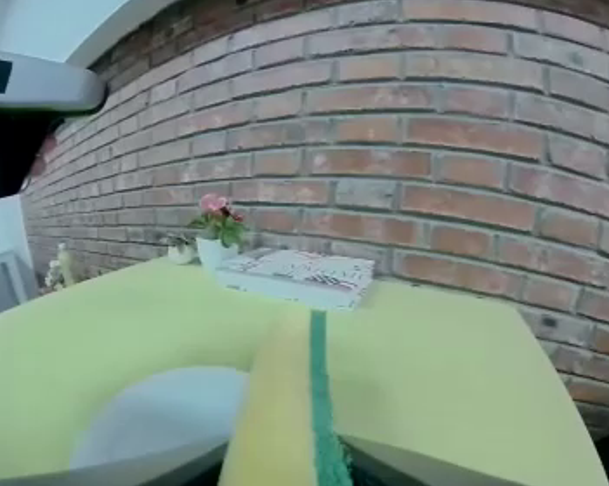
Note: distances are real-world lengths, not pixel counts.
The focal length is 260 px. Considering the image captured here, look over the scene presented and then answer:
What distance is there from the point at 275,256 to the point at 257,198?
153 millimetres

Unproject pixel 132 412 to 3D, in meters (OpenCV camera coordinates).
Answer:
(-0.129, 0.119, 0.144)

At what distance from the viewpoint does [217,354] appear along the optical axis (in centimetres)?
24.1

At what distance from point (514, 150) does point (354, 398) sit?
17.89 inches

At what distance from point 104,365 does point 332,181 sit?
0.463 m

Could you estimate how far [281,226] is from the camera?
57.1 centimetres

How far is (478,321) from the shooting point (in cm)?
33.2

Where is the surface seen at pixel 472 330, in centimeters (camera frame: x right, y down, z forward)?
(22.8, 10.7, 30.6)

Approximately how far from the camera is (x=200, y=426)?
0.145m

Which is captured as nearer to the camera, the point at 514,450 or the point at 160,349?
the point at 514,450

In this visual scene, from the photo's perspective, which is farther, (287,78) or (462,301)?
(287,78)

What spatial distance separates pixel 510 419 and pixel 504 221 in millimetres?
342

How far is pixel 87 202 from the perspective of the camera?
0.935 meters

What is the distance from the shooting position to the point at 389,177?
46.8 centimetres

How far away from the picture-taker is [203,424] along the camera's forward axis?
14.6cm

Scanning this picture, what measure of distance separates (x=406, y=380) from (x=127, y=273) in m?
0.574

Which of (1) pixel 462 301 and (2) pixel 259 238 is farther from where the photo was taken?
(2) pixel 259 238

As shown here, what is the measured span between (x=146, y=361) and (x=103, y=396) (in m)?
0.058

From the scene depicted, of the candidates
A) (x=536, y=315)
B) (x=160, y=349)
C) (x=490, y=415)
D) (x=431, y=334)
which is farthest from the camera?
(x=536, y=315)

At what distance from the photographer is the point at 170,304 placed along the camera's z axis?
14.13 inches

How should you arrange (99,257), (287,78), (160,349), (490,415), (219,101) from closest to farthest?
(490,415) → (160,349) → (287,78) → (219,101) → (99,257)

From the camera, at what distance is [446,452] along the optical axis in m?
0.130

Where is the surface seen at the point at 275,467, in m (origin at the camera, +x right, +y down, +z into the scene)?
(-0.009, 0.073, 0.065)
